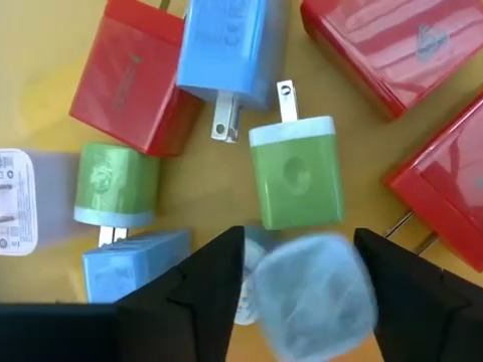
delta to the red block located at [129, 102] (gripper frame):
66 millimetres to the left / 42 millimetres up / 39 millimetres forward
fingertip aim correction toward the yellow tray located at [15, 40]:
145 millimetres to the left / 69 millimetres up
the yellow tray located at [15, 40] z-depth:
172 millimetres
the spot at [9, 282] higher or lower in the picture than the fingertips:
lower
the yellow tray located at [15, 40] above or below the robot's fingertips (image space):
above
